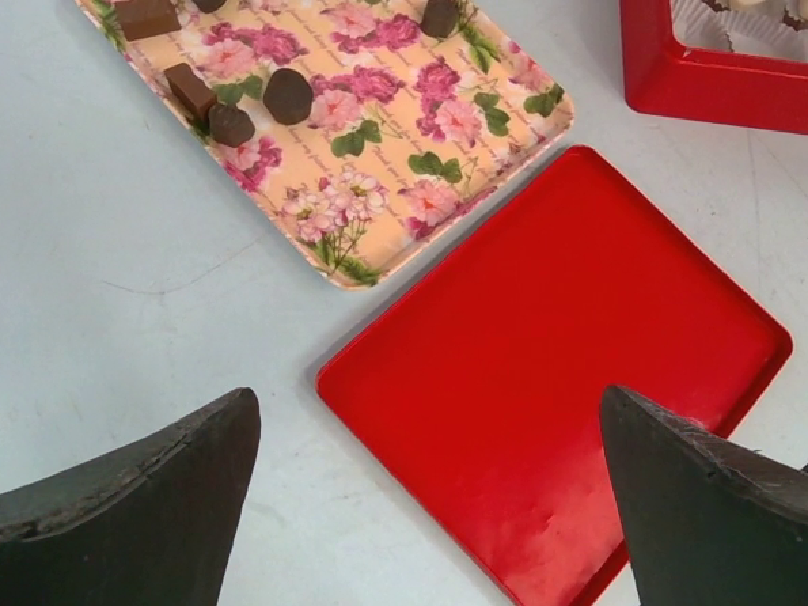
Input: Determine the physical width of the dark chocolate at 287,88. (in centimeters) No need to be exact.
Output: about 3 cm
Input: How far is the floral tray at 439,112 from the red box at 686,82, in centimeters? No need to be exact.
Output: about 17 cm
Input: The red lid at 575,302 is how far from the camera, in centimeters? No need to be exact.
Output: about 38 cm
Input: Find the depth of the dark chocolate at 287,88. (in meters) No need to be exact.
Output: about 0.37 m
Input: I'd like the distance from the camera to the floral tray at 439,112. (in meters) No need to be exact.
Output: about 0.40 m
